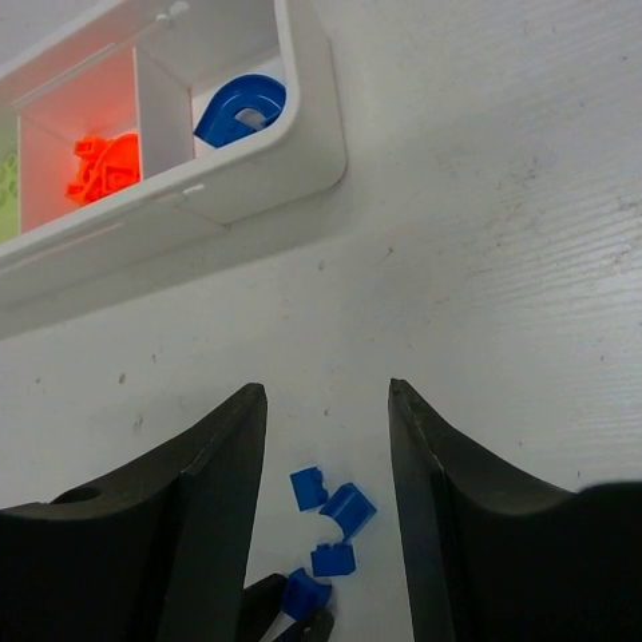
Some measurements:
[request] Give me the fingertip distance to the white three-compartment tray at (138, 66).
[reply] about 18.8 centimeters
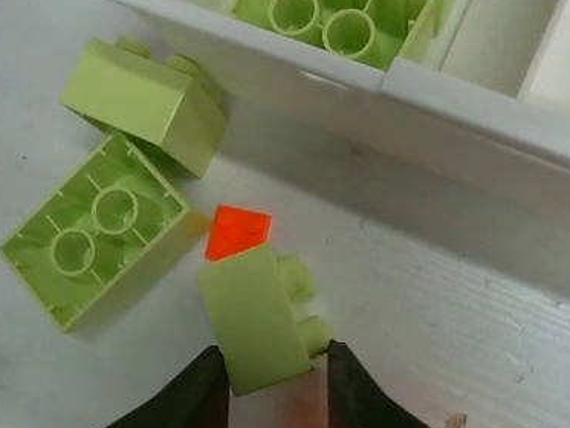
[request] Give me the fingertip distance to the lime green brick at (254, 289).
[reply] about 2.0 centimeters
